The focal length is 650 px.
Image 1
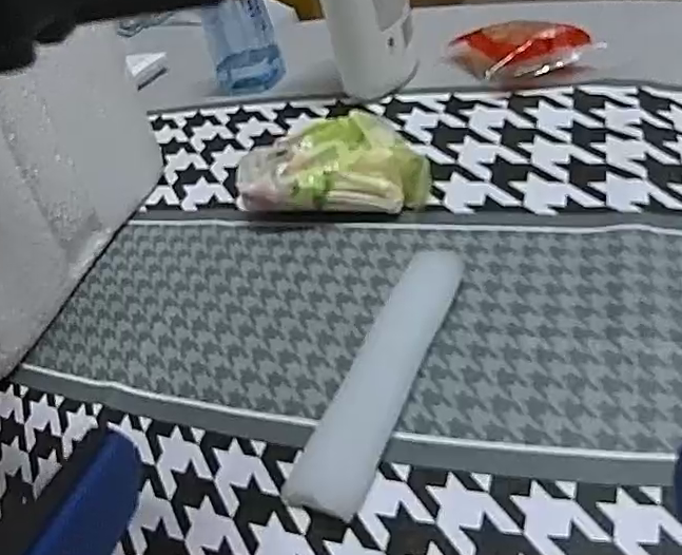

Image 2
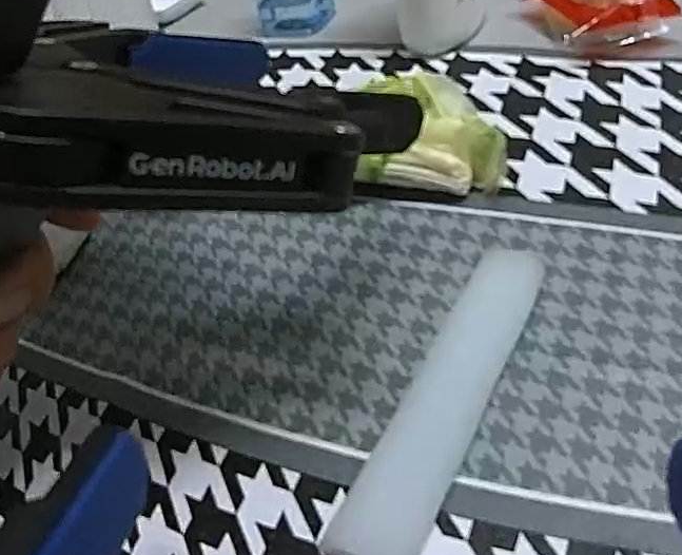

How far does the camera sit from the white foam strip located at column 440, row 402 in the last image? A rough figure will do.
17 cm.

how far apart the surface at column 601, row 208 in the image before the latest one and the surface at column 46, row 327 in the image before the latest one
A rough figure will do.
26 cm.

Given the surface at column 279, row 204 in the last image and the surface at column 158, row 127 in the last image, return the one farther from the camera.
The surface at column 279, row 204 in the last image.

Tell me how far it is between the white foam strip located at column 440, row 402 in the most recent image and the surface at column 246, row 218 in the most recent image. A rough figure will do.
13 cm.

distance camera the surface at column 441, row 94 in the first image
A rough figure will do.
36 cm.

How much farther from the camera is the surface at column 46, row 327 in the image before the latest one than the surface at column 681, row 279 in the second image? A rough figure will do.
10 cm.

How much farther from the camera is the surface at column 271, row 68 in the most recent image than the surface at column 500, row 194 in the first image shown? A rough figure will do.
8 cm.

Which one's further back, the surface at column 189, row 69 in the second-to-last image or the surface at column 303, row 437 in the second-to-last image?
The surface at column 189, row 69 in the second-to-last image.

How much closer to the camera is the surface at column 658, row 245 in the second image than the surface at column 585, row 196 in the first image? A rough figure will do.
6 cm.

